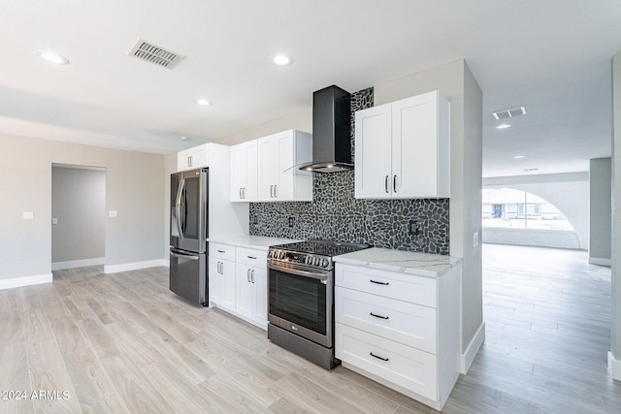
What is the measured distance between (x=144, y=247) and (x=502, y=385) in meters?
6.81

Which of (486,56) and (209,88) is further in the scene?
(209,88)

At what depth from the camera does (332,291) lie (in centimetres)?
242

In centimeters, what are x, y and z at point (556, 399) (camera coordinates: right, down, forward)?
(179, 141, 205)

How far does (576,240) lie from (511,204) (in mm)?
2330

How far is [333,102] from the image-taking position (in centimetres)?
293

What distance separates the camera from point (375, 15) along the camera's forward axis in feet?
6.08

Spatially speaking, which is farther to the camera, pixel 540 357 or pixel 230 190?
pixel 230 190

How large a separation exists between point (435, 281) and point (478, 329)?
1536mm

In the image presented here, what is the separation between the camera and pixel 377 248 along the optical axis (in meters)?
2.89

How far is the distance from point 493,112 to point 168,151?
6.30m

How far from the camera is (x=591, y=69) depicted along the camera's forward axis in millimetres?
2518

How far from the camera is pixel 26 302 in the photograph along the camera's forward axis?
160 inches

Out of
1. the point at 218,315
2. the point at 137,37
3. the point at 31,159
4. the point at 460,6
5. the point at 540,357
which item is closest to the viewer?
the point at 460,6

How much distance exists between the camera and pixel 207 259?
3898 millimetres

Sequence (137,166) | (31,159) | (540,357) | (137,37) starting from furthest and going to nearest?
(137,166), (31,159), (540,357), (137,37)

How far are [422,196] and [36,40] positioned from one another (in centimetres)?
323

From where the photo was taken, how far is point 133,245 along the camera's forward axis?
6289 millimetres

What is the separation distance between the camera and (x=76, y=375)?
2299mm

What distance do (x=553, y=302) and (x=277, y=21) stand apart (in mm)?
5096

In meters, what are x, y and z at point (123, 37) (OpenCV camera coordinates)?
(-1.39, -1.26, 2.09)

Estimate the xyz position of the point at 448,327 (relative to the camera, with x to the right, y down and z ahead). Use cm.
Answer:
(104, 90, 212)

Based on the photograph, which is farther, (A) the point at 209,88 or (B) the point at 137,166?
(B) the point at 137,166
